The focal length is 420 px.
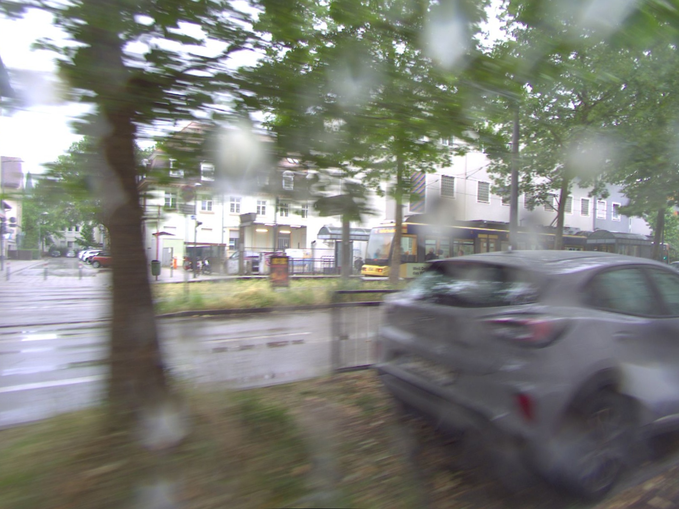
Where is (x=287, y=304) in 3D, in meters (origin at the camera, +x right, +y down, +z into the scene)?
(-1.39, 1.28, 11.07)

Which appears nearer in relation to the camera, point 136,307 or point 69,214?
point 136,307

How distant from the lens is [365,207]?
2986 centimetres

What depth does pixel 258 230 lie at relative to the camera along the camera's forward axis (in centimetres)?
5438

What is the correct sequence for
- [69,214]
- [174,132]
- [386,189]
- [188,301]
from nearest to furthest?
1. [69,214]
2. [174,132]
3. [188,301]
4. [386,189]

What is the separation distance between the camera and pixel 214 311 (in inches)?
390

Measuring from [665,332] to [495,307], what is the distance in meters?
1.51

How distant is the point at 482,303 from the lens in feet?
9.08

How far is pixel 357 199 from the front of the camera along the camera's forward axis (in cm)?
3058

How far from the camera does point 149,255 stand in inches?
103

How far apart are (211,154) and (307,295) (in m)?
8.25

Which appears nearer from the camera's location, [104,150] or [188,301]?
[104,150]

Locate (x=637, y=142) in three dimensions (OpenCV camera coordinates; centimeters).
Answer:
(613, -223, 897)

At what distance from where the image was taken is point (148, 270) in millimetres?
2637

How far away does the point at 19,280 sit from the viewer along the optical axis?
697 inches

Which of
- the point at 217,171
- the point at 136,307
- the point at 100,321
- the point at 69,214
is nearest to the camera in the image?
the point at 136,307

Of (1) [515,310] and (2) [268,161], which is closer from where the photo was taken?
(1) [515,310]

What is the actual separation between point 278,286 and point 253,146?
9199 millimetres

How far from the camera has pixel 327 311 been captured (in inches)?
466

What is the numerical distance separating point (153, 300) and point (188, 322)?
7.63 metres

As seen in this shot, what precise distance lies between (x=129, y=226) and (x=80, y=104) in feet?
2.44

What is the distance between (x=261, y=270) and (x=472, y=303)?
2344 cm

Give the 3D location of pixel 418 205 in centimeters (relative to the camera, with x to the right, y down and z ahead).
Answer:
(556, -337, 3003)
